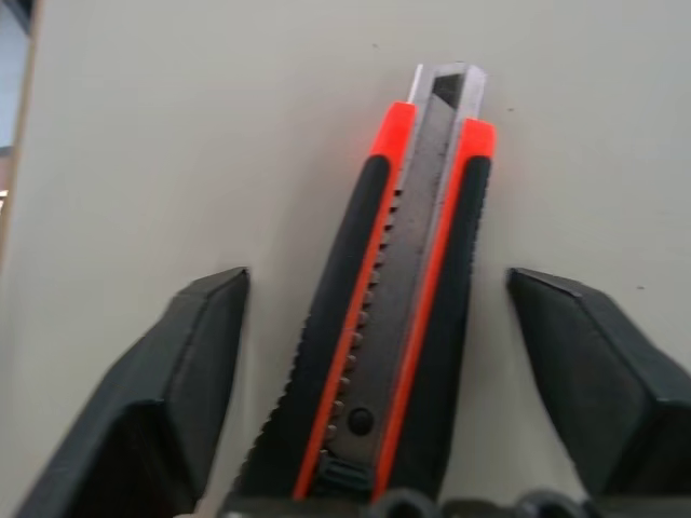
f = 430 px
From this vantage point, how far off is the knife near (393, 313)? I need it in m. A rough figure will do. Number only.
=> 0.09
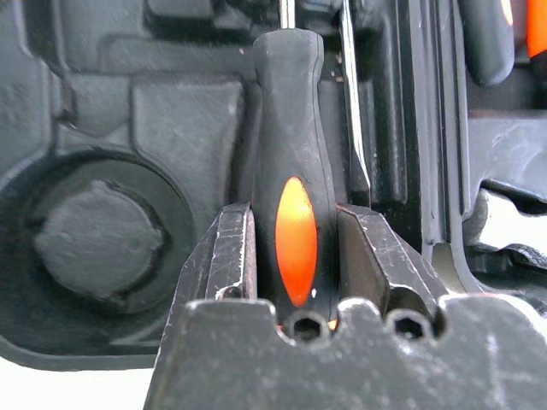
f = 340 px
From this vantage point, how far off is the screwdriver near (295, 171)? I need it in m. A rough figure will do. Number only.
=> 0.09
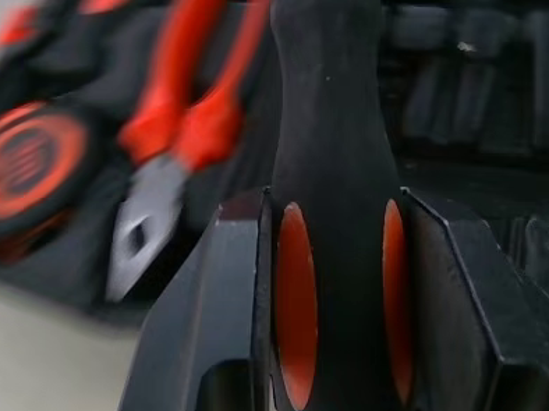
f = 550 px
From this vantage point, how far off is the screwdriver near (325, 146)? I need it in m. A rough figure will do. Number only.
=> 0.09
